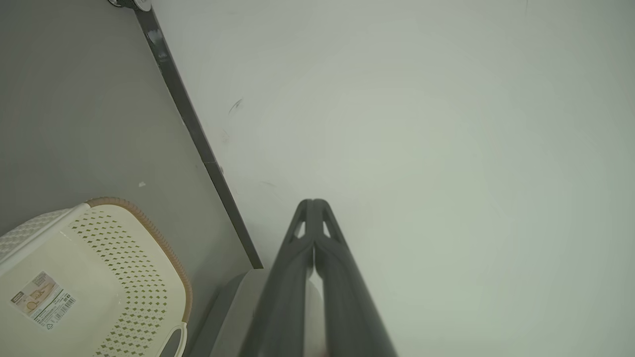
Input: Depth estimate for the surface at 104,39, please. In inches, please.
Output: It's 18.7 in away.
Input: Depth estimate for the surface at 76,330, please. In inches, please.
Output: It's 14.4 in away.
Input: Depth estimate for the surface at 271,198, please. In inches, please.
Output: It's 31.8 in away.
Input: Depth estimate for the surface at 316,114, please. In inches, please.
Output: It's 25.3 in away.
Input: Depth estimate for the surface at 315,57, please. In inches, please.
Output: It's 22.4 in away.
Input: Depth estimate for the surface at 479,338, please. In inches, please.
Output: It's 43.2 in away.
